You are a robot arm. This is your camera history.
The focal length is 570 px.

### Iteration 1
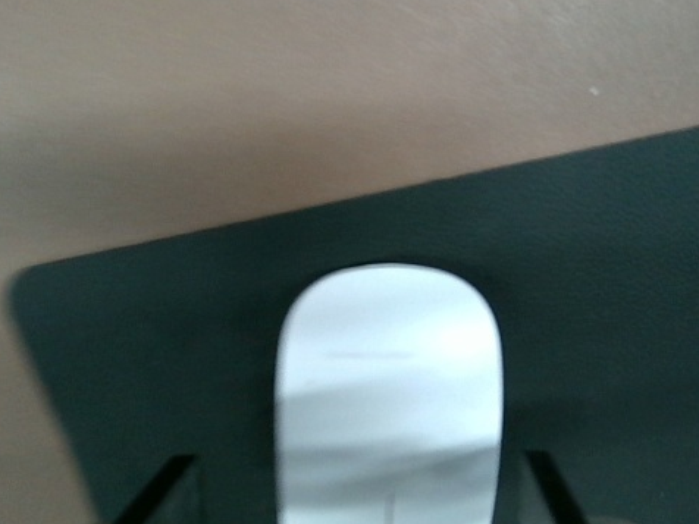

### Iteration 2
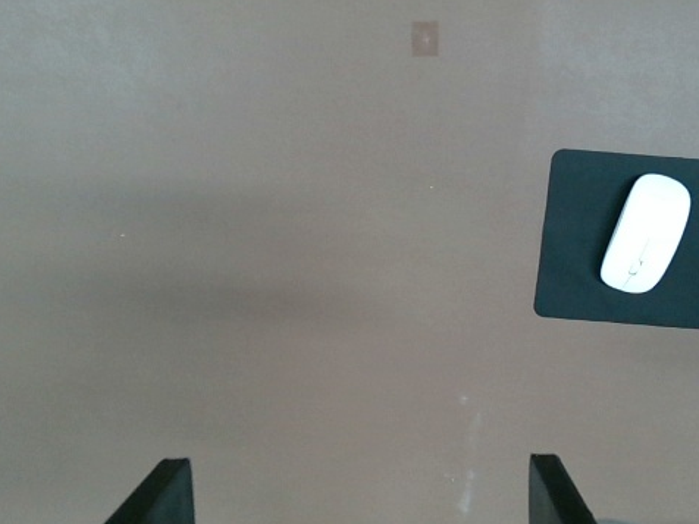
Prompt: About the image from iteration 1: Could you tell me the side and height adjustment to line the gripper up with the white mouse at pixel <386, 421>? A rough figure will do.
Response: Right by 7 millimeters, up by 19 millimeters

